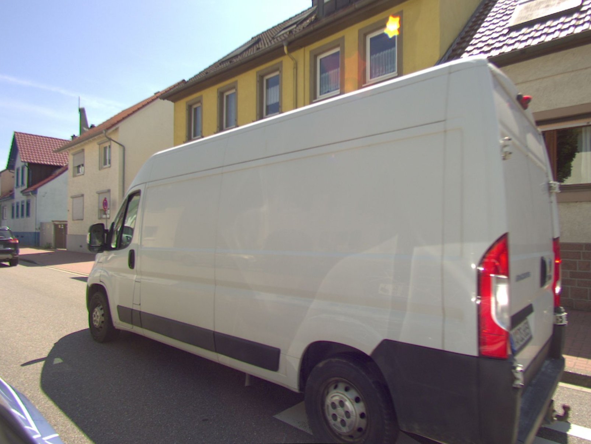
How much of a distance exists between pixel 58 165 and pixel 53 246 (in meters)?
9.56

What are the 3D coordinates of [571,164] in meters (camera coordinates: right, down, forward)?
(1.20, -0.24, 1.55)

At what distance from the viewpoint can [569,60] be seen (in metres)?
1.61

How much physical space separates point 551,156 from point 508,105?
321mm

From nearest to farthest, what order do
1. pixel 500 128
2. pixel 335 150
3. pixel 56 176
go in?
pixel 500 128 < pixel 335 150 < pixel 56 176

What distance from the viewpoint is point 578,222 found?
4.97 feet

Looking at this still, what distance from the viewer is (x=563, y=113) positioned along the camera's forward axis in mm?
1598

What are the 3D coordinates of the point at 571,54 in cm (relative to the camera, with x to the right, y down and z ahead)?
(126, -74, 162)

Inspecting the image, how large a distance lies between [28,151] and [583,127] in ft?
133

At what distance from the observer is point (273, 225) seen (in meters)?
2.78

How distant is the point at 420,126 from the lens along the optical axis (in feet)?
6.84

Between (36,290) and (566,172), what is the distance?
37.8 feet

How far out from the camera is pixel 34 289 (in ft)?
32.6

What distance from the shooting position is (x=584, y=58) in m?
1.57

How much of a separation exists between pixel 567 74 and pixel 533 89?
136mm

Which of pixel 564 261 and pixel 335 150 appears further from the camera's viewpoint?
pixel 335 150

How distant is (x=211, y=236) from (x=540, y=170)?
99.3 inches

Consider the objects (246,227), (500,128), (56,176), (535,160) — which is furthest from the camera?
(56,176)

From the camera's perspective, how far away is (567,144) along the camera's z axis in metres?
1.56

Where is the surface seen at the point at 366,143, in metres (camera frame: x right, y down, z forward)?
(0.45, -0.48, 2.30)

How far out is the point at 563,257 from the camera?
5.01 ft

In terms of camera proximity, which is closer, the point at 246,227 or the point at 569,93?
the point at 569,93

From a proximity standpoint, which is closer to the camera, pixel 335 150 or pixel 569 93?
pixel 569 93
